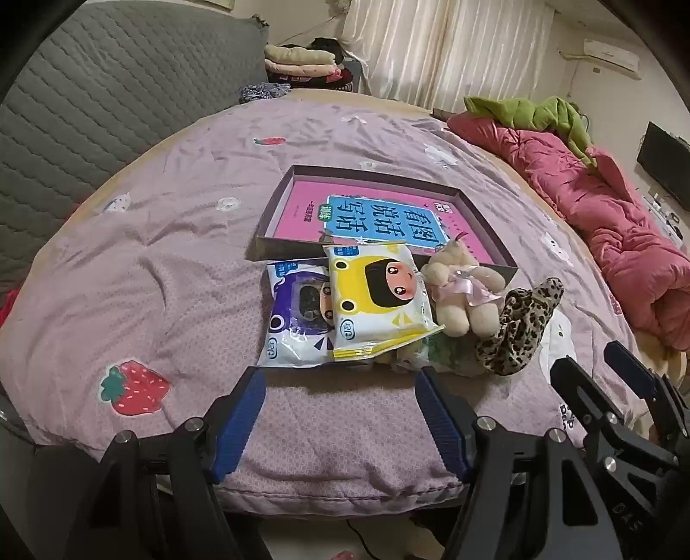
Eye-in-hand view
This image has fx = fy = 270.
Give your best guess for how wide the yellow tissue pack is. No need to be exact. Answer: 7 cm
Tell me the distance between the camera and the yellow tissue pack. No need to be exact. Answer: 19 cm
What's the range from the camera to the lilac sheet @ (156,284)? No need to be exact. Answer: 22 cm
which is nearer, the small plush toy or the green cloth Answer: the small plush toy
